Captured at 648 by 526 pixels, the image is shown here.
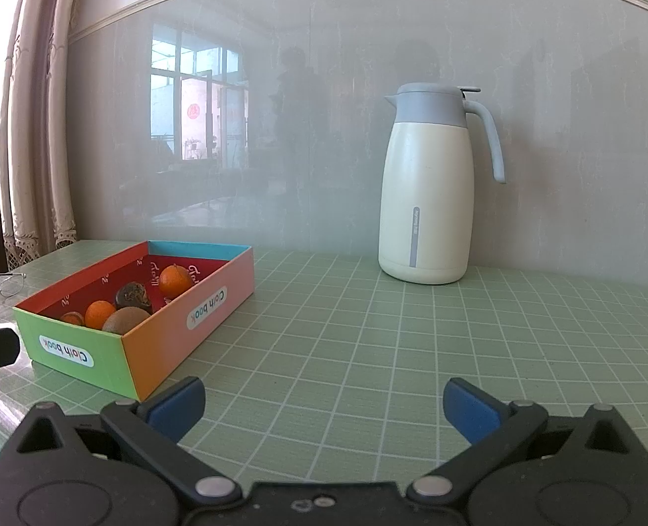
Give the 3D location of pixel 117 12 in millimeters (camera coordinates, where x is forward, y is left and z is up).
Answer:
(613, 476, 598)

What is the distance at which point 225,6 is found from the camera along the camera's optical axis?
55.9cm

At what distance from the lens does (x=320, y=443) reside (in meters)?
0.214

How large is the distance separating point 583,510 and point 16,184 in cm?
98.4

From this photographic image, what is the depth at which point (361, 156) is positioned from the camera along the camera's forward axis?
57.8cm

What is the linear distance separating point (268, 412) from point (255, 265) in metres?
0.332

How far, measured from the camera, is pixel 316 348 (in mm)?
328

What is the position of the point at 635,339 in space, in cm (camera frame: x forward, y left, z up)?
(31.5, -36.9, -8.1)

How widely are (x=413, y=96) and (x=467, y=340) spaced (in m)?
0.304

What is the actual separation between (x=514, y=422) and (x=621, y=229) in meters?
0.618

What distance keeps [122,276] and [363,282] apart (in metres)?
0.315

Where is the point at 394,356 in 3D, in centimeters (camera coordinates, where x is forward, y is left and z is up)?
(31.6, -6.2, -8.2)

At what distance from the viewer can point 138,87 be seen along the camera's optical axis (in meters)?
0.650

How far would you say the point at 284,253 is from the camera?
60.9 cm

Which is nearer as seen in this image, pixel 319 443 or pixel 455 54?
pixel 319 443

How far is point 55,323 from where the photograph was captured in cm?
23.6

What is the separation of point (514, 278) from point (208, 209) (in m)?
0.546

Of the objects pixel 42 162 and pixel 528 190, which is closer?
pixel 528 190

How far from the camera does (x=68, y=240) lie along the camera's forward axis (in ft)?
2.427

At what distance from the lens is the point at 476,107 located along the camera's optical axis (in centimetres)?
41.7

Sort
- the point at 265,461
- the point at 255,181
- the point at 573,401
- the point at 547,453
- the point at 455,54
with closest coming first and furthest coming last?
the point at 547,453 → the point at 265,461 → the point at 573,401 → the point at 455,54 → the point at 255,181

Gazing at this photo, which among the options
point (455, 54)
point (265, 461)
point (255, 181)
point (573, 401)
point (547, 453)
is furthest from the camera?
point (255, 181)
